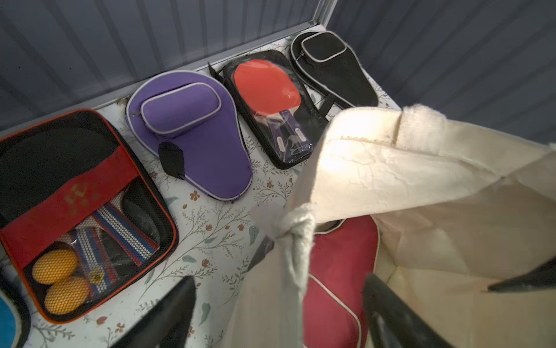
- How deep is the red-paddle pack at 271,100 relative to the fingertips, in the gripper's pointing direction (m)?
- 0.393 m.
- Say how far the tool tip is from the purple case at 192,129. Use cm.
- I estimate 35.2 cm.
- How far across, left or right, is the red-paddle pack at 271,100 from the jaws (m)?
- Approximately 0.014 m left.
